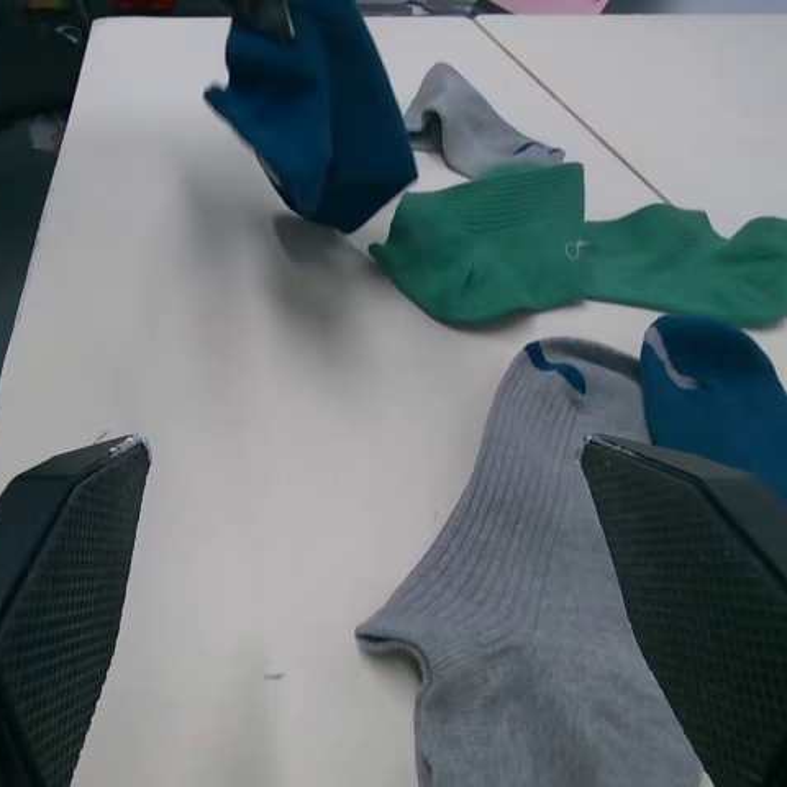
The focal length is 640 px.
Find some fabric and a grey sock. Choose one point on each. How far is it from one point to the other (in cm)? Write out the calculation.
Fabric: at (477, 250), depth ≈ 32.9 cm
Grey sock: at (540, 696), depth ≈ 18.2 cm
Gap across the image ≈ 16.1 cm
Depth gap = 32.9 - 18.2 = 14.7 cm
Distance = √(gap across the image² + depth gap²) = √(16.1² + 14.7²) = 21.8 cm
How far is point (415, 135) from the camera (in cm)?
45.9
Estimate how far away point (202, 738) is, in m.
0.18
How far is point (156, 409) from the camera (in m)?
0.26
